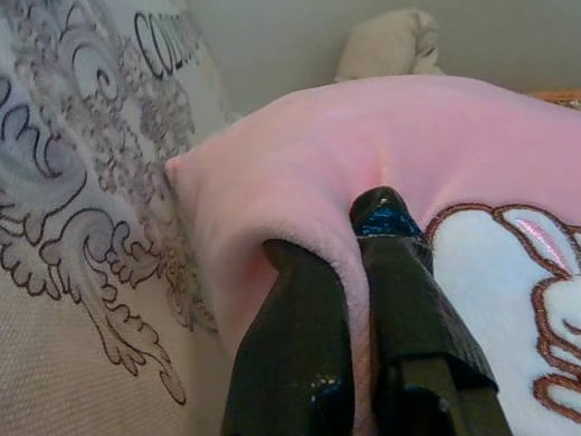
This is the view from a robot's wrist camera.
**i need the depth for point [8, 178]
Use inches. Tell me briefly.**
Looks like 6.7 inches.

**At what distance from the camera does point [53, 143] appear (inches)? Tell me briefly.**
About 8.1 inches.

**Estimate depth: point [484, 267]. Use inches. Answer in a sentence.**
Its depth is about 4.3 inches.

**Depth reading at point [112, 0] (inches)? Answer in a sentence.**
I'd say 14.5 inches.

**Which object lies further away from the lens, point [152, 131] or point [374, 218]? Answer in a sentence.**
Point [152, 131] is more distant.

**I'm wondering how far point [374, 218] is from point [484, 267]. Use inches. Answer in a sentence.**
I'd say 1.2 inches.

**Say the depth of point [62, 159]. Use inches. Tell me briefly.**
Roughly 8.3 inches from the viewpoint.

